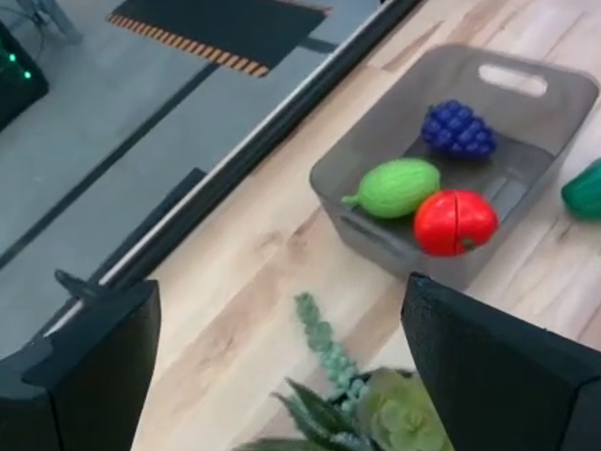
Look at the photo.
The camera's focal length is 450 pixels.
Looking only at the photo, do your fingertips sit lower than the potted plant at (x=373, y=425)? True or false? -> false
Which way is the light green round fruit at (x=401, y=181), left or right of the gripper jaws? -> right
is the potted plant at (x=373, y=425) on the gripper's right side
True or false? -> true
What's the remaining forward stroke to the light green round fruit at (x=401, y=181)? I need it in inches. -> 11 in
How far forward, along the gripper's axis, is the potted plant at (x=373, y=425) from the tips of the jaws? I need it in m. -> 0.10 m
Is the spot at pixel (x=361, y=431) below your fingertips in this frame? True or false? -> true
